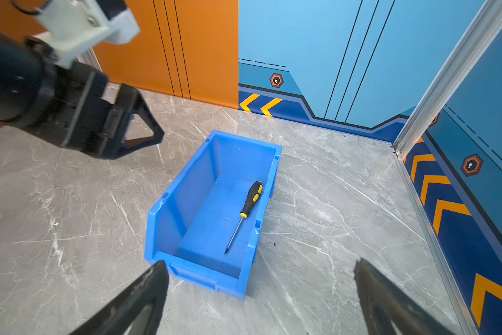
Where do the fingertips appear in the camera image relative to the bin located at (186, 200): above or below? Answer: below
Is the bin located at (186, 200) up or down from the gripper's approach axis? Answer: down
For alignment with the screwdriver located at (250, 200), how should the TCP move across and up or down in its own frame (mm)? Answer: 21 millimeters left and 155 millimeters down
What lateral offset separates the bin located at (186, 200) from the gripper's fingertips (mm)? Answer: 128 millimeters left
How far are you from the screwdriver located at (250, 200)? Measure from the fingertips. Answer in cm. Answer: 29.9 centimeters
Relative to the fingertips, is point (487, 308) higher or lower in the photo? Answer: lower
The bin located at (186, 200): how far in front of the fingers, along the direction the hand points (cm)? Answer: 20.2 centimeters
